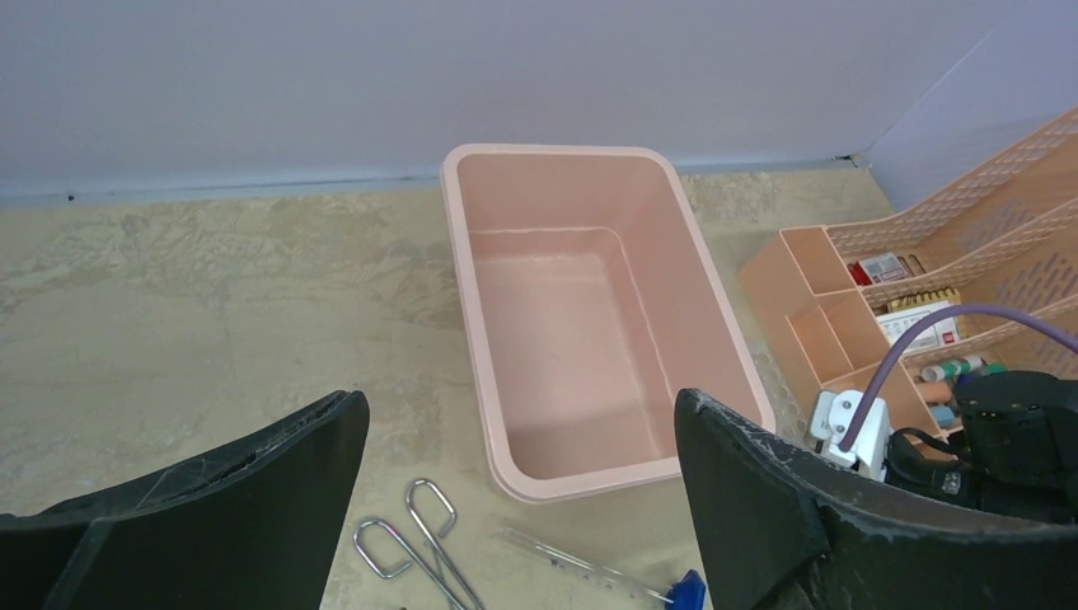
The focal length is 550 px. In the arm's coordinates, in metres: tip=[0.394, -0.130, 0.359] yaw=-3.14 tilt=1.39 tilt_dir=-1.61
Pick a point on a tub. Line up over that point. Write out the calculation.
Tub: pixel (600, 323)
Where the gripper would land: (433, 563)
Error right in the picture ≈ 0.146 m
Error up in the picture ≈ 0.233 m
Picture right, in the arm's axes = (cos(yaw), sin(yaw)) = (cos(-3.14), sin(-3.14)) = (-1.000, -0.002)
Picture up, in the arm's axes = (-sin(yaw), cos(yaw)) = (0.002, -1.000)
Move = error right * picture right + error up * picture up = 0.146 * (-1.000, -0.002) + 0.233 * (0.002, -1.000) = (-0.146, -0.233) m
Target = tip + move = (0.394, -0.130) + (-0.146, -0.233) = (0.248, -0.363) m
Distance to move = sqrt((-0.146)^2 + (-0.233)^2) = 0.275 m
Already lined up (within 0.02 m)? 0.275 >= 0.02, so no
